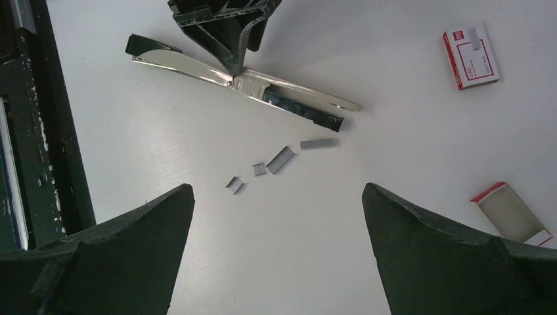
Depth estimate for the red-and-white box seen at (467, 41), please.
It's about 30.4cm away.
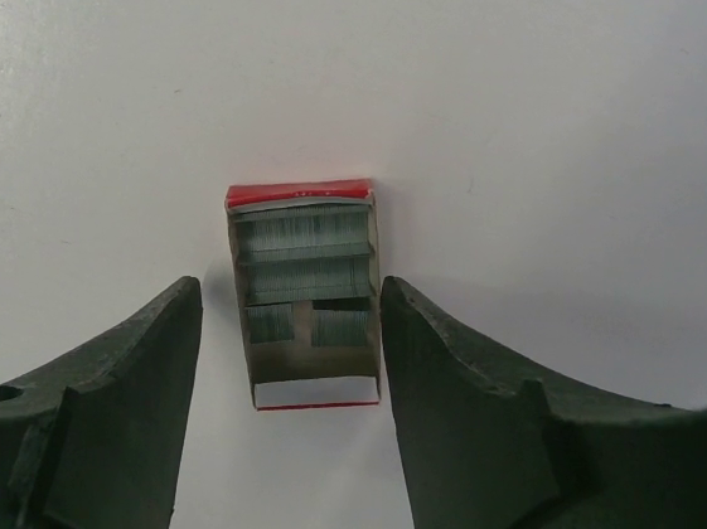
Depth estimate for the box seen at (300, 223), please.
It's about 13.7cm away.
